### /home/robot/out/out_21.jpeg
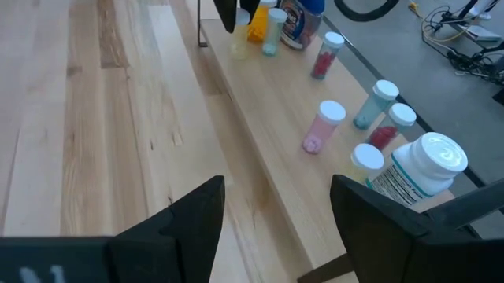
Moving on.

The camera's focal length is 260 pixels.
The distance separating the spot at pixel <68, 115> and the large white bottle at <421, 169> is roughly 39 centimetres.
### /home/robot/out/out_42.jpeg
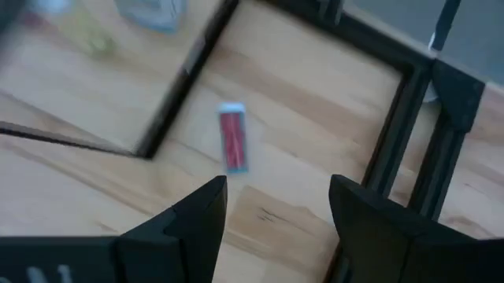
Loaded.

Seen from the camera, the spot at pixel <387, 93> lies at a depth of 27 centimetres.
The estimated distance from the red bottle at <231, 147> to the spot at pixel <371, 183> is 14 centimetres.
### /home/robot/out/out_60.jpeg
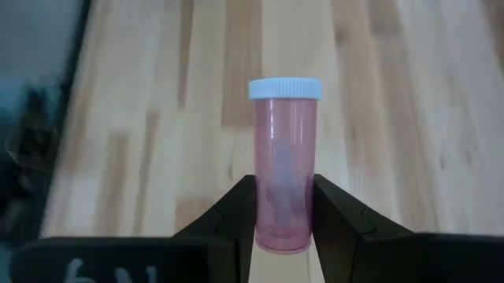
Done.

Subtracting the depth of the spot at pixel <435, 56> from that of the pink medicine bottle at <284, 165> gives -20 centimetres.
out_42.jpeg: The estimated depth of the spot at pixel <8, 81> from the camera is 19 centimetres.
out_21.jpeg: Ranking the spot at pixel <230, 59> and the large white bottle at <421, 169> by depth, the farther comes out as the spot at pixel <230, 59>.
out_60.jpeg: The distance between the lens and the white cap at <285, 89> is 9 centimetres.
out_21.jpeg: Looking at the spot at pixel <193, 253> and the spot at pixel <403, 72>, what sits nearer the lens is the spot at pixel <193, 253>.
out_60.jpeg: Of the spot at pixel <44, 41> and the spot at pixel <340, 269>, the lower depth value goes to the spot at pixel <340, 269>.
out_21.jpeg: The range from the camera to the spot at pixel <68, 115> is 32 centimetres.
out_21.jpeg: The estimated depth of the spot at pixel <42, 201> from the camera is 25 centimetres.
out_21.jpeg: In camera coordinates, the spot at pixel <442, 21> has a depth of 280 centimetres.
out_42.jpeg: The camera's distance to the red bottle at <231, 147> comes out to 24 centimetres.
